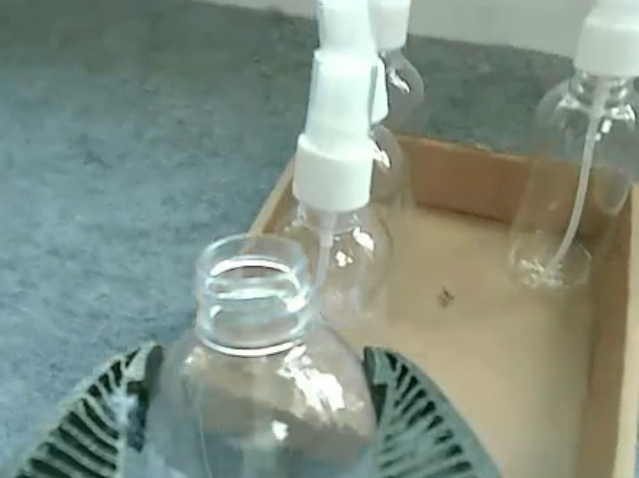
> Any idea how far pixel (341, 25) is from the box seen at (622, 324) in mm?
151
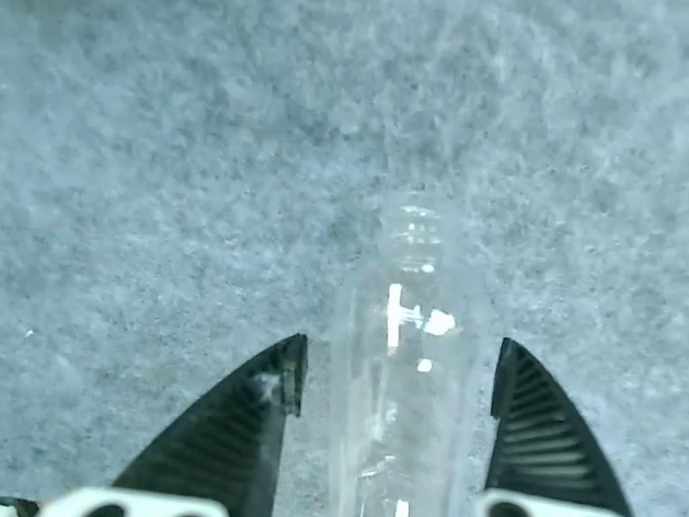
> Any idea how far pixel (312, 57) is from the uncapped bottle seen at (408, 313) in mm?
75
